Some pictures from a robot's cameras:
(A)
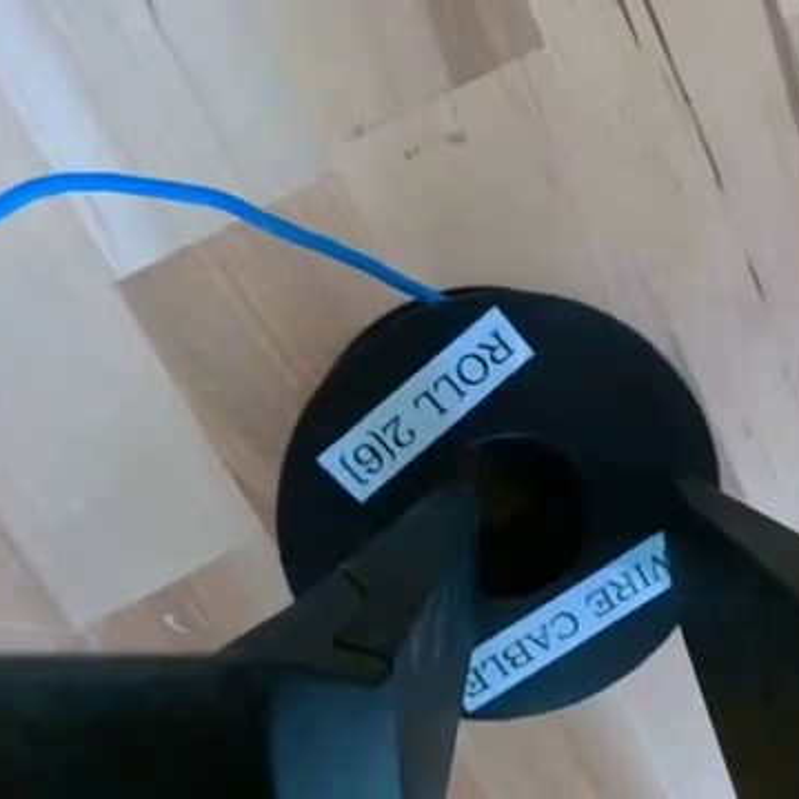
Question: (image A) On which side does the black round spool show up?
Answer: right

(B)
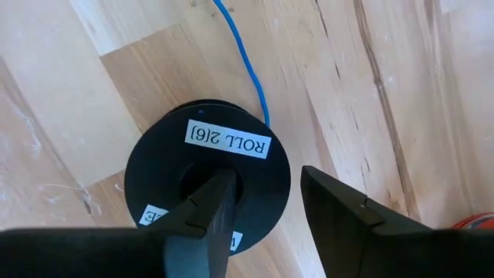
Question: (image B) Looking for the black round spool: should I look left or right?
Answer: left

